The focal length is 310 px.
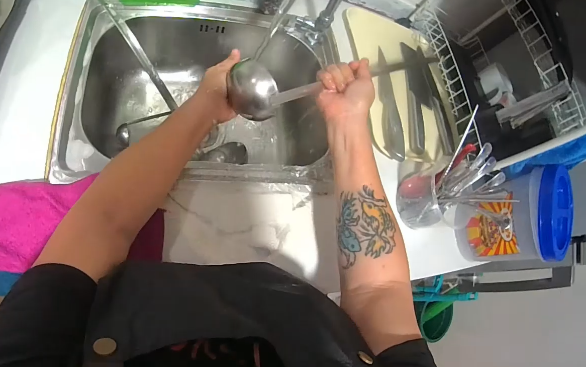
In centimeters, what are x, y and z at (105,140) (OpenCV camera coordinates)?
(-32.9, -8.1, 47.7)

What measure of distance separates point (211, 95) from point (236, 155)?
195 millimetres

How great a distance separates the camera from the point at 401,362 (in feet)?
0.743

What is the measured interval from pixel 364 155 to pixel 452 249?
0.362 meters

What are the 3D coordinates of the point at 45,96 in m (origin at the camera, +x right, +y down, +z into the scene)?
(-0.343, -0.133, 0.327)

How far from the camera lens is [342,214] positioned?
1.197 feet

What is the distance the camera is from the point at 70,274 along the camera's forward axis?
0.591ft

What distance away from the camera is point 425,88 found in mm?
629

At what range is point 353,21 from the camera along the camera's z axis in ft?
1.893

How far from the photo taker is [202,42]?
667 millimetres

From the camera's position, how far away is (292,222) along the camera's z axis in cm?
43.5

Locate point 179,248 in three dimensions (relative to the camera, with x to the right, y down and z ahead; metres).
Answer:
(-0.141, 0.082, 0.365)

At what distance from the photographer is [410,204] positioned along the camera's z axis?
1.636 feet

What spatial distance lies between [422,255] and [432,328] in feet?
4.125

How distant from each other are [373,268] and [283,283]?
0.106 meters

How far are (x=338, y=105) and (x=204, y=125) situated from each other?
0.173 metres

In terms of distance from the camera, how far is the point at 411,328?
0.933 feet
